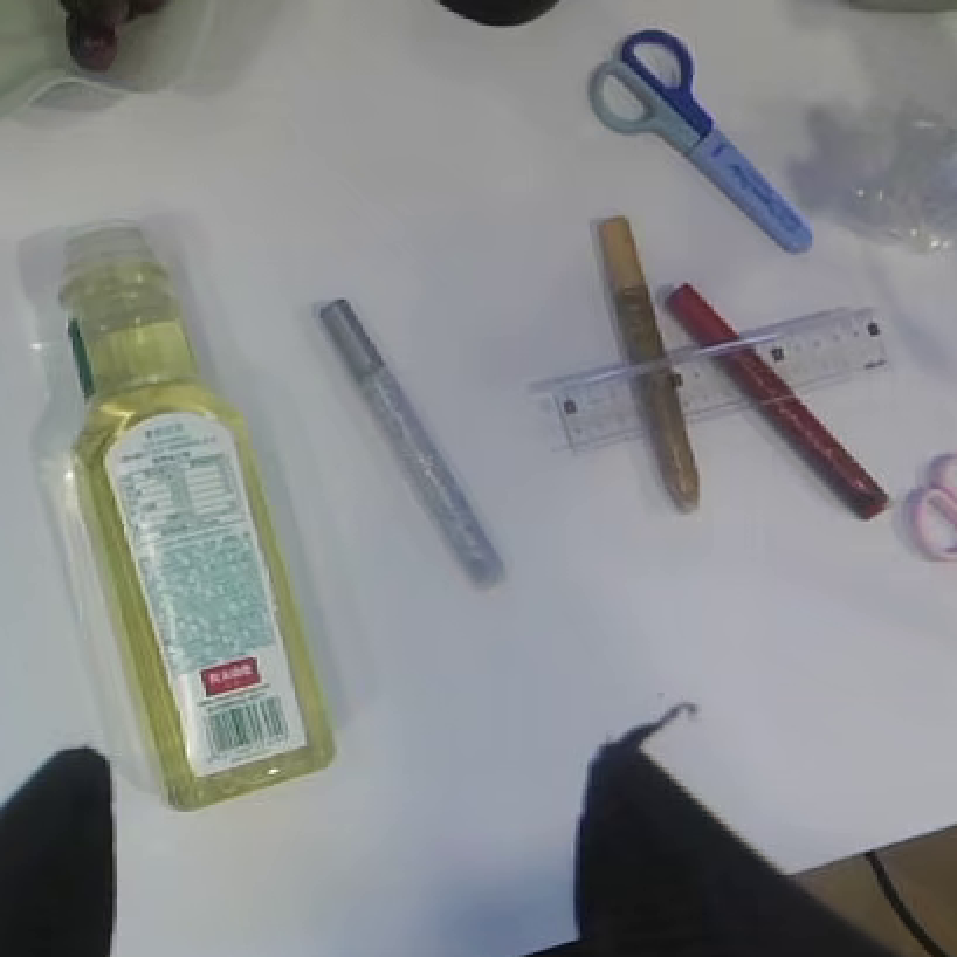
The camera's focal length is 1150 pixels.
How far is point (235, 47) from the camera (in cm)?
48.0
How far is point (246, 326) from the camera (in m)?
0.459
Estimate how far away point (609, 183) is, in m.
0.506
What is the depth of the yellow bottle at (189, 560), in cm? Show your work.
True size ≈ 20.1 cm
Edges: (97, 229), (253, 790)
Size in the image = √((253 - 97)² + (790 - 229)²) = 582 px
Distance = focal length × true size / size in the image = 1150 × 20.1 / 582 = 39.7 cm
